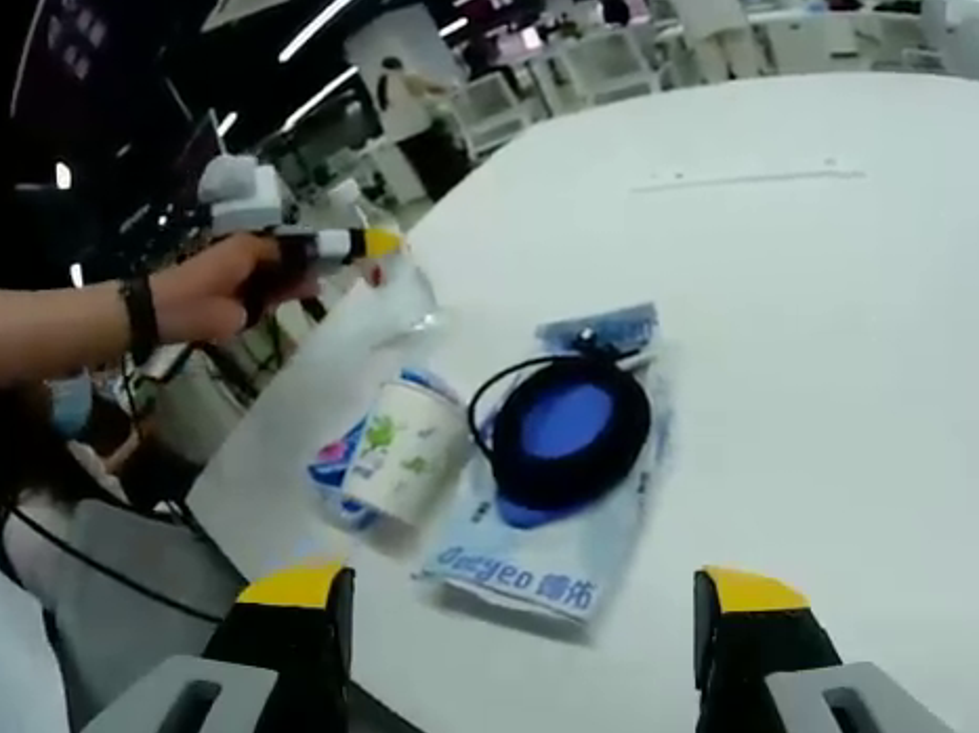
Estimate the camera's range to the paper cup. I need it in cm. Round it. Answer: 27 centimetres
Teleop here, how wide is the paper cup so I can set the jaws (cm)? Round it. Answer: 6 centimetres
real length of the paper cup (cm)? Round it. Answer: 8 centimetres
